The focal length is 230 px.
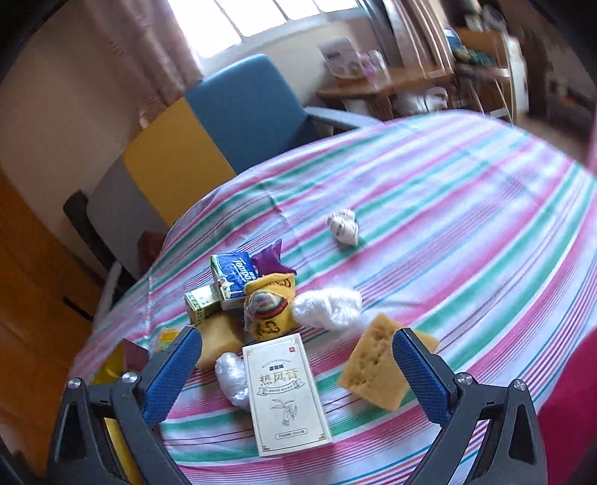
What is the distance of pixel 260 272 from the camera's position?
0.298m

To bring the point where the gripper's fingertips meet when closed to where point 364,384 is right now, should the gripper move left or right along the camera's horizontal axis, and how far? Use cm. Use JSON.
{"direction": "right", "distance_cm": 5.3}

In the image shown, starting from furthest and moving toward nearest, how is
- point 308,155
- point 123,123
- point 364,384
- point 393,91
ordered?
point 123,123 → point 393,91 → point 308,155 → point 364,384

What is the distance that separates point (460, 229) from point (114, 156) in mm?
1425

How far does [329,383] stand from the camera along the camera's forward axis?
7.67 inches

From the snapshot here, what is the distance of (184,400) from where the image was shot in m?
0.241

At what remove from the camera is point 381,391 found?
145 millimetres

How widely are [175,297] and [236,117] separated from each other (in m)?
0.722

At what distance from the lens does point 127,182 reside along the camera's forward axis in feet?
2.501

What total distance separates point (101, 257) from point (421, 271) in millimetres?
1410

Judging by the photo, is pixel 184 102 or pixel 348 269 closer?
pixel 348 269

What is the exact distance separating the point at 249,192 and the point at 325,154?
173mm

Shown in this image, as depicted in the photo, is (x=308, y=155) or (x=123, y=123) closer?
(x=308, y=155)

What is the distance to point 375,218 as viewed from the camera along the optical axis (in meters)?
0.300

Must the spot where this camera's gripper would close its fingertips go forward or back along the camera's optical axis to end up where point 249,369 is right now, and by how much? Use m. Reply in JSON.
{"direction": "forward", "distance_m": 0.052}

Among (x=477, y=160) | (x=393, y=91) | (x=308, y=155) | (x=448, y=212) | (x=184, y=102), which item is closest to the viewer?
(x=448, y=212)

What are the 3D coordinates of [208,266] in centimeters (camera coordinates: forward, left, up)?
(40.2, 16.3, -1.1)

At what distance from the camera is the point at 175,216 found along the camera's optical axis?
887 millimetres

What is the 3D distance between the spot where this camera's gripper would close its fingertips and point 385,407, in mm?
99

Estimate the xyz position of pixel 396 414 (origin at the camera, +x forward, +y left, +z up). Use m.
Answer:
(0.147, -0.083, -0.130)

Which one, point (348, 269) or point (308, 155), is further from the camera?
point (308, 155)

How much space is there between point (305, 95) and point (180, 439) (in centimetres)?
138.2

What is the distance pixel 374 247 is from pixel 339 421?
0.659 ft

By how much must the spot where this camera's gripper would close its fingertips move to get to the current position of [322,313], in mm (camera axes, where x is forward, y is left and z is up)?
(84, -23, -13)

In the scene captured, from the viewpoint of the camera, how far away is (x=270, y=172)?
436 mm

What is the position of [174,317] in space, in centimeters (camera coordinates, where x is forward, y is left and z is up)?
(35.8, 21.7, -10.1)

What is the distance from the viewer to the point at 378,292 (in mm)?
234
